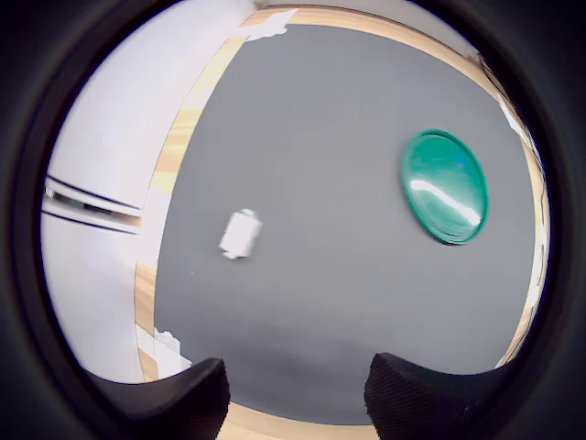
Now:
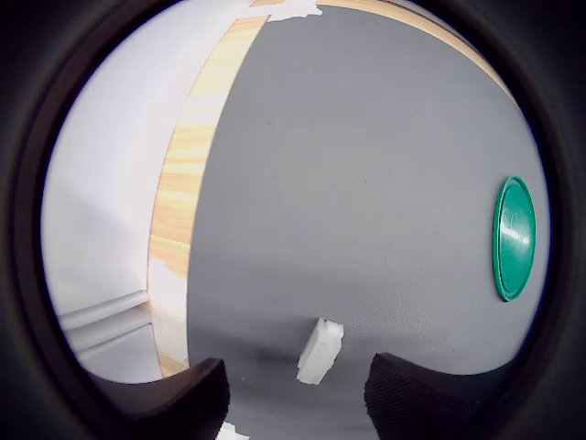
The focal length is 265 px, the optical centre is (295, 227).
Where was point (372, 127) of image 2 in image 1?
[291, 104]
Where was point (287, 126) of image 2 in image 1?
[241, 107]
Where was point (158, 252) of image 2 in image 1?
[154, 181]
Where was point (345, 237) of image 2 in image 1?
[263, 164]
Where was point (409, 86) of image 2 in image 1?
[329, 77]
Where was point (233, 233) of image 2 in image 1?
[200, 165]
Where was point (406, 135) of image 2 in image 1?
[315, 106]
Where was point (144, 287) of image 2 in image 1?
[140, 206]
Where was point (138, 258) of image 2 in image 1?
[141, 183]
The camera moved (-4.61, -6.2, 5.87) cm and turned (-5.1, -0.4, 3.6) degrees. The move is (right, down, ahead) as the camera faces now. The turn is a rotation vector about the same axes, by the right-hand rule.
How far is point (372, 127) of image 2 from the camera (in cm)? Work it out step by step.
Match in image 1: (291, 104)
Lens distortion: too large to triangulate
Depth by eye ≈ 11.3 cm
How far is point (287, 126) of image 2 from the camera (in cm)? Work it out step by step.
Match in image 1: (241, 107)
Lens distortion: too large to triangulate
Depth by eye ≈ 11.9 cm
